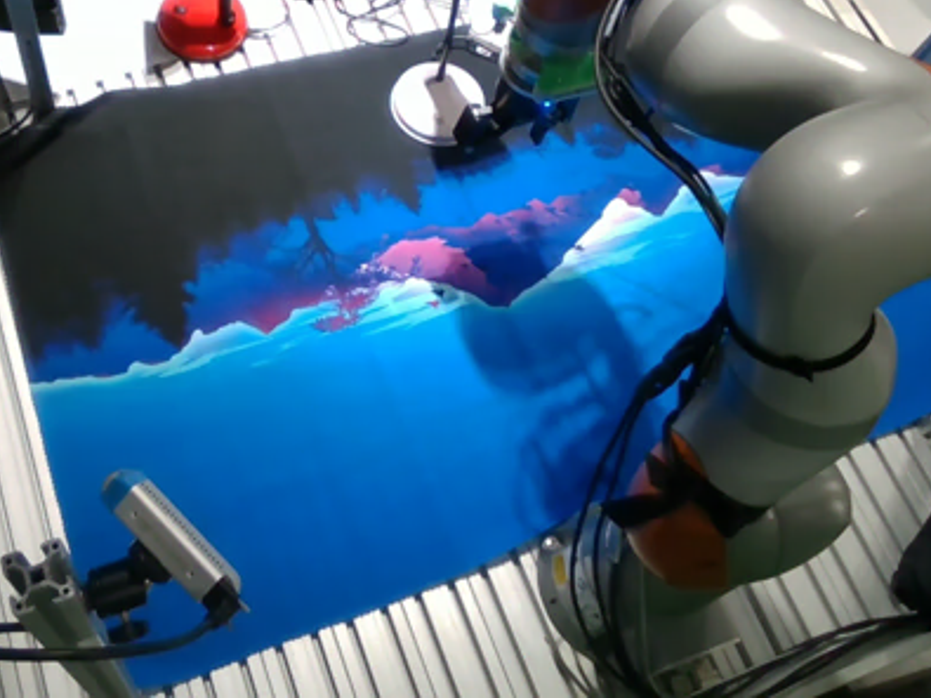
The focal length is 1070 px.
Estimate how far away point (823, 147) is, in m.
0.716
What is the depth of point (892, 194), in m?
0.695
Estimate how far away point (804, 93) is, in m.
0.812
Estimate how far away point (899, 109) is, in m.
0.733
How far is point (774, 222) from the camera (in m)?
0.719
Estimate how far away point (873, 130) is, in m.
0.717
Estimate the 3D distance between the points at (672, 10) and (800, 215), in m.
0.237
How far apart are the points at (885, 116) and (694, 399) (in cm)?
30.9
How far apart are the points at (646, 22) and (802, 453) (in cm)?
37.3
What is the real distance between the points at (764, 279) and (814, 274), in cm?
3.4
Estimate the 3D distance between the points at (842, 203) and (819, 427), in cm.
22.8
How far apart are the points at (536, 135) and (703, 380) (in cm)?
49.2
